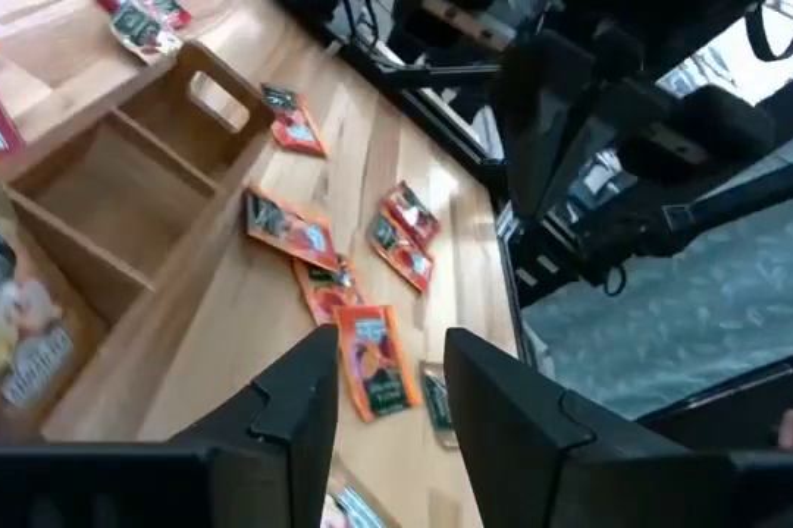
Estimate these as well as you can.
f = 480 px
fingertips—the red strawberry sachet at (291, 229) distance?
About 0.246 m straight-line.
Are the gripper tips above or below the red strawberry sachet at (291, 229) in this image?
In the image, the gripper tips are below the red strawberry sachet at (291, 229).
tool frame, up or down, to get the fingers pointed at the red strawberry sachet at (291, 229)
The gripper should go down.
